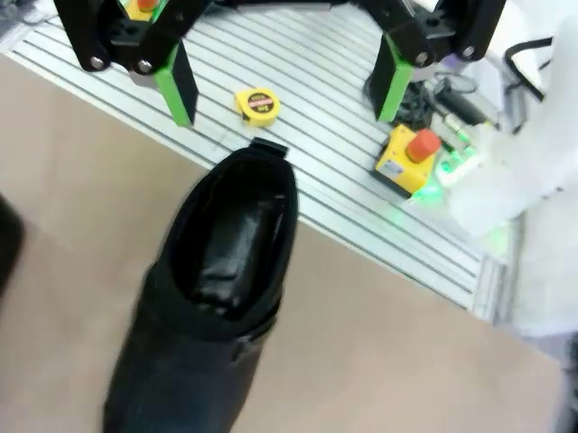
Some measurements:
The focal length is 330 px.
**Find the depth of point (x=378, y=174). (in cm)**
50 centimetres

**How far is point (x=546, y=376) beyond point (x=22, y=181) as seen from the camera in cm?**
8 centimetres

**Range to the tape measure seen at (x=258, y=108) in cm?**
46 centimetres

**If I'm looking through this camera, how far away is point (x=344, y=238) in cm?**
45 centimetres

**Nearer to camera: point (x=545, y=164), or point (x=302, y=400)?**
Point (x=302, y=400)

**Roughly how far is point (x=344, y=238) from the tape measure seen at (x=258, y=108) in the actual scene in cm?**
22 centimetres

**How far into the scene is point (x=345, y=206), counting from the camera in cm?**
47 centimetres

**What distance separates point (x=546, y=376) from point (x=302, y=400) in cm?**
35 centimetres

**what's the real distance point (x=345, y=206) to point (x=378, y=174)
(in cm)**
9 centimetres

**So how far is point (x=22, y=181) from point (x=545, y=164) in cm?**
60 centimetres

